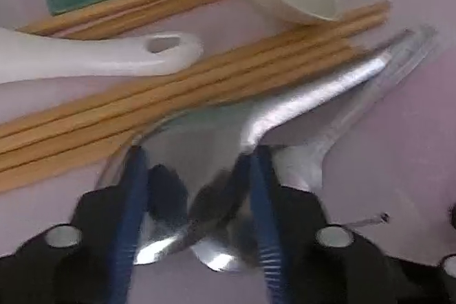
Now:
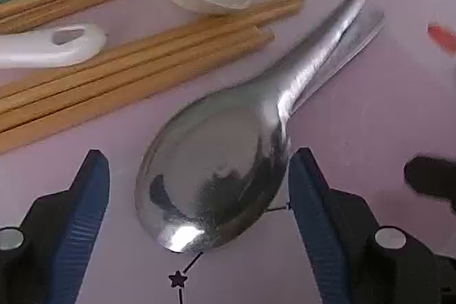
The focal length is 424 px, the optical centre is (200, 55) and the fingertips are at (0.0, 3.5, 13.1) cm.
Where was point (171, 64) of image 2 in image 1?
[265, 76]
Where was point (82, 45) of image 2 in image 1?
[177, 54]
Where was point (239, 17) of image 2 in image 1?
[327, 28]
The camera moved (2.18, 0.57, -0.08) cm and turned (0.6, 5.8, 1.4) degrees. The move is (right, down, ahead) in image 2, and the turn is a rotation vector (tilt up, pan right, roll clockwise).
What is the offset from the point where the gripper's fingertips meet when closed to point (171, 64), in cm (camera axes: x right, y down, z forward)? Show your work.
In image 1: (265, 76)
Lens distortion: small
Corrected for the turn = (265, 76) rotated by (-0.6, -5.8, -1.4) degrees = (222, 79)
Disparity in x = 222 - 171 = 51 px
Pixels from centre = 222 - 200 = 22 px
Depth = (focal length × move right - pixels from centre × move ahead) / disparity = (424 × 2.18 - 22 × (-0.08)) / 51 = (924.32 - (-1.76)) / 51 = 926.08 / 51 = 18.2 cm
Right of the camera = (x - centre x) × depth / focal length = (171 - 200) × 18.2 / 424 = -1.2 cm
Down from the camera = (y - centre y) × depth / focal length = (64 - 55) × 18.2 / 424 = 0.4 cm
Offset = (right, down, depth) - fingertips = (-1.2, 0.4, 18.2) - (0.0, 3.5, 13.1) = (-1.2, -3.1, 5.1) cm
Between the fingers? no
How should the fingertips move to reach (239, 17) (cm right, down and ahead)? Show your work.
In image 1: (327, 28)
Lens distortion: too large to triangulate
Depth by eye ≈ 19.4 cm
Right of the camera = (x - centre x) × depth / focal length = (239 - 200) × 19.4 / 424 = 1.8 cm
Down from the camera = (y - centre y) × depth / focal length = (17 - 55) × 19.4 / 424 = -1.7 cm
Offset = (right, down, depth) - fingertips = (1.8, -1.7, 19.4) - (0.0, 3.5, 13.1) = (1.8, -5.2, 6.3) cm
Between the fingers? no
